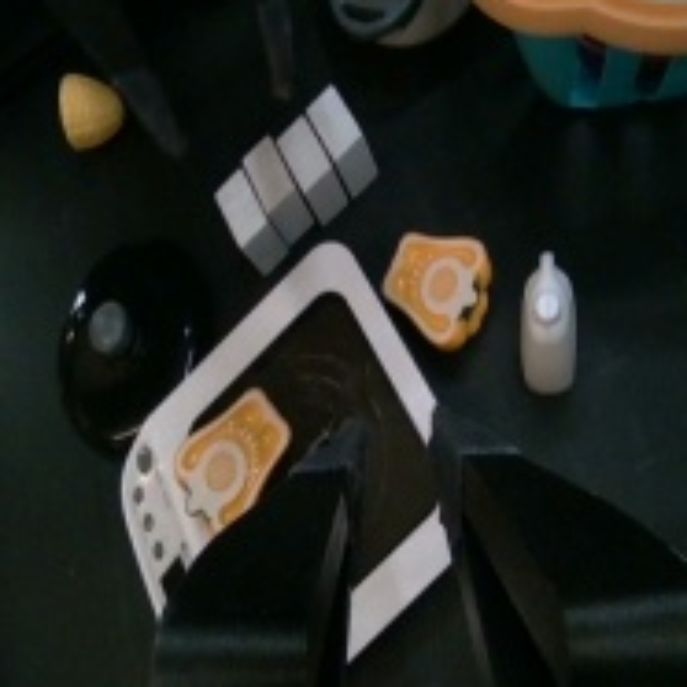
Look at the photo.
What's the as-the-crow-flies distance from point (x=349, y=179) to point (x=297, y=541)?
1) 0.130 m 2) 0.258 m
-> 2
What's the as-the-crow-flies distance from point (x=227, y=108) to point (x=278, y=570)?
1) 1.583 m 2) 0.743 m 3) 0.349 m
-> 3
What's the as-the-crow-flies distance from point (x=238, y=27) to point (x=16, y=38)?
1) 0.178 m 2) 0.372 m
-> 1
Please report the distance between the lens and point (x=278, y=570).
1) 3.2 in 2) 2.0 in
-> 1
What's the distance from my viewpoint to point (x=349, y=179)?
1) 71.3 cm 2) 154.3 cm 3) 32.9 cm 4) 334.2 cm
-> 3
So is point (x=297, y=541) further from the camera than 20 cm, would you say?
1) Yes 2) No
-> 2
